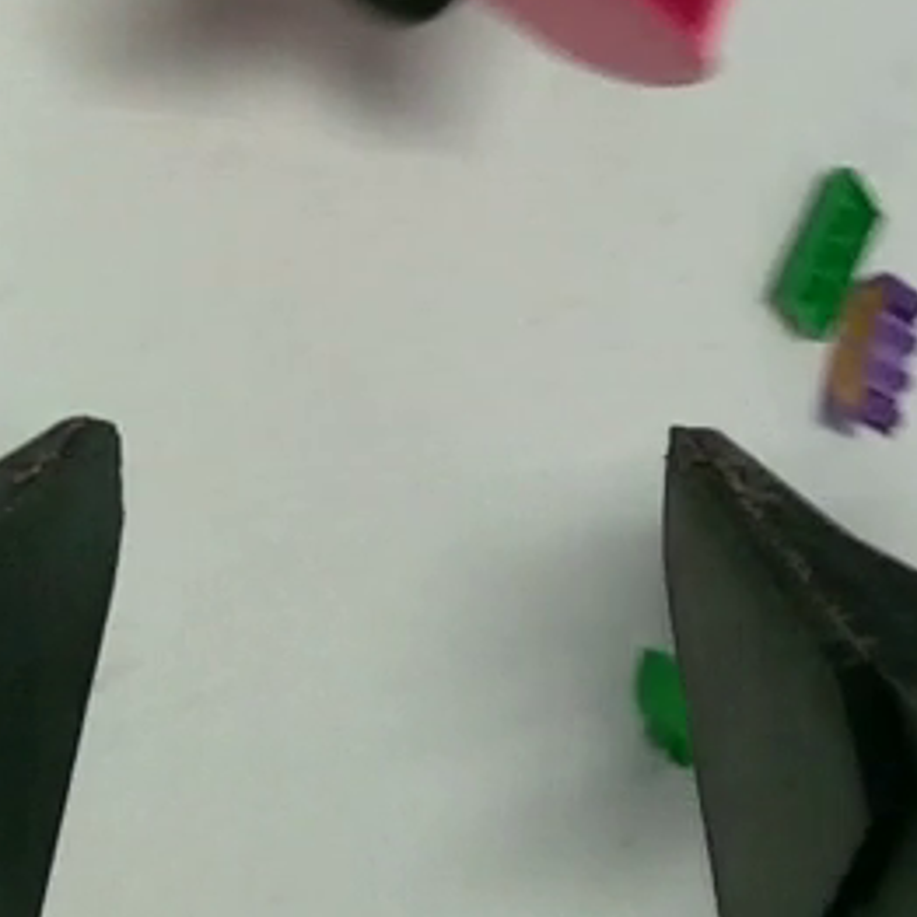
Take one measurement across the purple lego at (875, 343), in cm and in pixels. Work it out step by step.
Real size ≈ 6.6 cm
Opposite edges: (856, 432), (891, 274)
Size in pixels = √((891 − 856)² + (432 − 274)²) = 162 px
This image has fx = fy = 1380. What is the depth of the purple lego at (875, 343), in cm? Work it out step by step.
Depth = focal length × real size ÷ size in pixels = 1380 × 6.6 ÷ 162 = 56.2 cm
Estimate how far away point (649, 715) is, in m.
0.496
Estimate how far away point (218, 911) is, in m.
0.375
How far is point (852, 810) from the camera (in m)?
0.081
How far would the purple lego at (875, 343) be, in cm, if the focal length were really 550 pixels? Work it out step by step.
Depth = focal length × real size ÷ size in pixels = 550 × 6.6 ÷ 162 = 22.4 cm
